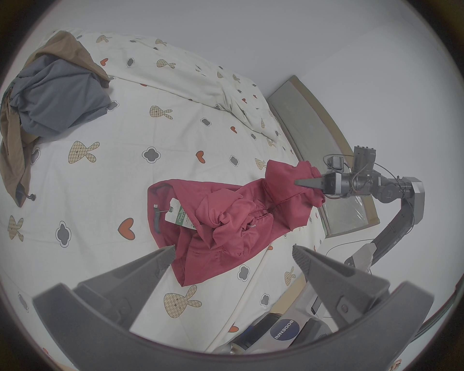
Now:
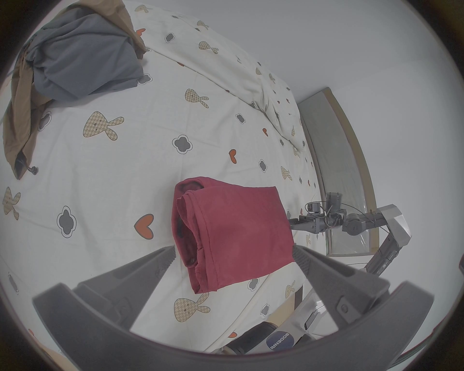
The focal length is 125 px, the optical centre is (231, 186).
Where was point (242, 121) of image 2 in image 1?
[208, 124]
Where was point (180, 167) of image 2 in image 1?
[151, 174]
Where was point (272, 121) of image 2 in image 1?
[240, 118]
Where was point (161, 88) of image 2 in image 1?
[127, 111]
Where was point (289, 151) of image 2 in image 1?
[262, 143]
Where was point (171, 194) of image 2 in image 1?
[145, 198]
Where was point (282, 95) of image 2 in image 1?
[248, 92]
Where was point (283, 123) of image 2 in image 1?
[251, 117]
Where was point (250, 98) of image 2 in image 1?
[213, 101]
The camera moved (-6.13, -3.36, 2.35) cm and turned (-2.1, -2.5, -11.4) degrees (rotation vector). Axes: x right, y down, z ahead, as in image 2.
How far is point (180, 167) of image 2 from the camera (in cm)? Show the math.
In image 1: (151, 174)
Lens distortion: too large to triangulate
Estimated depth ≈ 25.1 cm
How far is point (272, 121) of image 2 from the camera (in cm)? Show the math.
In image 1: (240, 118)
Lens distortion: too large to triangulate
Estimated depth ≈ 56.6 cm
